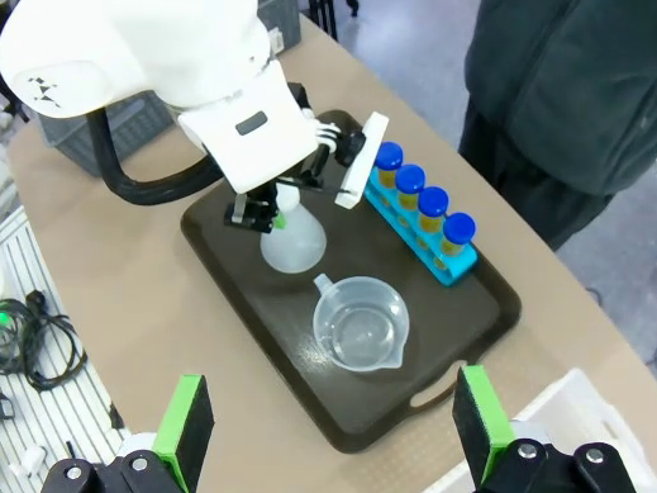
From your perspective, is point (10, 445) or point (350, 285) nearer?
point (350, 285)

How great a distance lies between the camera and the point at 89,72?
0.241 meters

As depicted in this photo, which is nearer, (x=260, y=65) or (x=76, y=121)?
(x=260, y=65)

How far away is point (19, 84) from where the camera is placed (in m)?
0.235

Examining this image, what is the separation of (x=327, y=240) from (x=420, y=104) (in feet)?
4.259

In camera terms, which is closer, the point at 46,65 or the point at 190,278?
the point at 46,65

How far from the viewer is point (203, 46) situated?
248mm

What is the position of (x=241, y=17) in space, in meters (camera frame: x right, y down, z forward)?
(-0.052, -0.137, 0.248)

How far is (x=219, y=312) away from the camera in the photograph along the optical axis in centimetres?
59.2

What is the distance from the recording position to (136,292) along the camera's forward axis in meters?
0.612

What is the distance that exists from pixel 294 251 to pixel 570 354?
0.378 m

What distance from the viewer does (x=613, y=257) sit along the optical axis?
1426mm

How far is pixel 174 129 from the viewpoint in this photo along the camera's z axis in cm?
69.8

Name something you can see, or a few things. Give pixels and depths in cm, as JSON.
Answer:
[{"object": "tray", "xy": [465, 318], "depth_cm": 55.6}]

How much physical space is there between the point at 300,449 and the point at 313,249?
0.811ft

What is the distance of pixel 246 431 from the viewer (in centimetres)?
53.7

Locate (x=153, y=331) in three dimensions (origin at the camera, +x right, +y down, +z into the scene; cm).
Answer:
(-23.8, 11.5, 59.1)

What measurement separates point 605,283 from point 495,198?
109.9 centimetres
